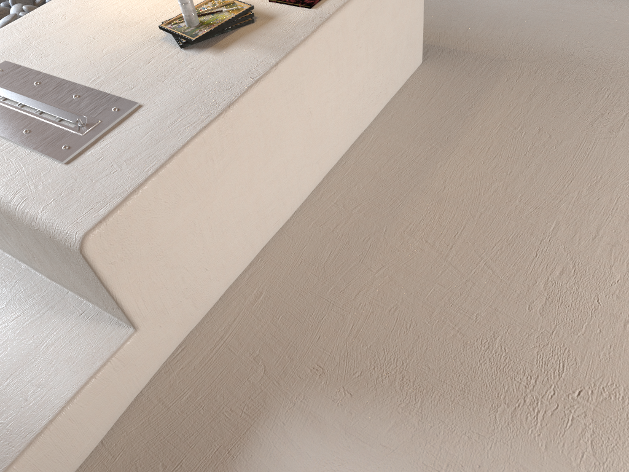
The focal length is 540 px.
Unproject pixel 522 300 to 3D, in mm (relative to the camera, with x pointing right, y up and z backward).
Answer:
(644, -202, -1686)

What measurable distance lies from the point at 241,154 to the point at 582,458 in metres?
1.25

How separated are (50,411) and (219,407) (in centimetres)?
45

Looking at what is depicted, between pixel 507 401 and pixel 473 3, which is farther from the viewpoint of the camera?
pixel 473 3

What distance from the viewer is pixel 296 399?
157 centimetres

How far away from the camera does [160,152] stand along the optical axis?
1483 millimetres

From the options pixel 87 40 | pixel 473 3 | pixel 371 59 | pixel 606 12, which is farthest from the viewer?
pixel 473 3

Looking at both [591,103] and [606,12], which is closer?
[591,103]

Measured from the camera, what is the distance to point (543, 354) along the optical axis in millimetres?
1558

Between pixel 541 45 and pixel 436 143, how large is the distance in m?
0.87

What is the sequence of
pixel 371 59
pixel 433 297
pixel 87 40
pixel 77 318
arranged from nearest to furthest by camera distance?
pixel 77 318, pixel 433 297, pixel 87 40, pixel 371 59

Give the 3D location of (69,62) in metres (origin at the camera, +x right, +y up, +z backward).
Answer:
(-0.86, 0.60, -1.91)

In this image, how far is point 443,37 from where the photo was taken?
109 inches

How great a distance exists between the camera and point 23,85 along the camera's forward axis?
6.03ft

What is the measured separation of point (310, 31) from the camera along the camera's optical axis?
182 centimetres

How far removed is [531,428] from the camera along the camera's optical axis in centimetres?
143

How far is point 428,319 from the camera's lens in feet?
5.54

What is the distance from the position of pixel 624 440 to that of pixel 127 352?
134 centimetres

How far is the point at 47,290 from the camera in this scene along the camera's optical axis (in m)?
1.72

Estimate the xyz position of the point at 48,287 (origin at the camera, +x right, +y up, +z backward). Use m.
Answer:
(-0.84, -0.17, -1.73)

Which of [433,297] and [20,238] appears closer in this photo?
[20,238]

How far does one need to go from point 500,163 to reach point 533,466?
1.14 metres

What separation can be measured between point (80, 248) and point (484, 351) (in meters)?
1.14
